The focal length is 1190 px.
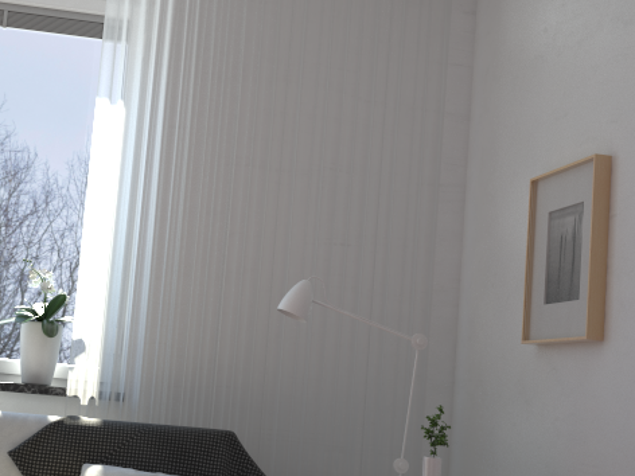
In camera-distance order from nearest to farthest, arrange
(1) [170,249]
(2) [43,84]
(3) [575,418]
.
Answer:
(3) [575,418]
(1) [170,249]
(2) [43,84]

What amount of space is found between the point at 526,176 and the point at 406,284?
2.05 ft

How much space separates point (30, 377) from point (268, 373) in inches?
33.2

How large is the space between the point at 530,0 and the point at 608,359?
4.56ft

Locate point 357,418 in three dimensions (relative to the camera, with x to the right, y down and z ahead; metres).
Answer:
(0.14, 0.64, 4.27)

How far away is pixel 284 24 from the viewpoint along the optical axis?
4.38 metres

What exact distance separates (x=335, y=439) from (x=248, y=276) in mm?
656

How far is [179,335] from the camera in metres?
4.14

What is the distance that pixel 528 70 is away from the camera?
13.5 ft

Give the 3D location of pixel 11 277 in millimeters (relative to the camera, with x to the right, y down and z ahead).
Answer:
(-1135, 147, 4344)

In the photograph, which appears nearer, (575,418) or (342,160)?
(575,418)

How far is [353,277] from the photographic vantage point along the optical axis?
4320 mm

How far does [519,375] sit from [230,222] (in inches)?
44.5

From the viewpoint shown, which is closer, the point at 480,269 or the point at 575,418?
the point at 575,418

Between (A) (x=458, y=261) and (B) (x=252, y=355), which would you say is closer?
(B) (x=252, y=355)

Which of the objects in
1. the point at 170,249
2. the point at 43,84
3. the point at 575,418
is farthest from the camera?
the point at 43,84

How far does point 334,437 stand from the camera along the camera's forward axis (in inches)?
168

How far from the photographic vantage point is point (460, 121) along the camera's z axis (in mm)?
4585

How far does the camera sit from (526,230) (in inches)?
157

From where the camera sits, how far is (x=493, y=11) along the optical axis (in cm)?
449

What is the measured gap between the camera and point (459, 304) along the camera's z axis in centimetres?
449

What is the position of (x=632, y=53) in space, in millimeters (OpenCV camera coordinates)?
(866, -512, 3427)

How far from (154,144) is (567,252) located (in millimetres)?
1481
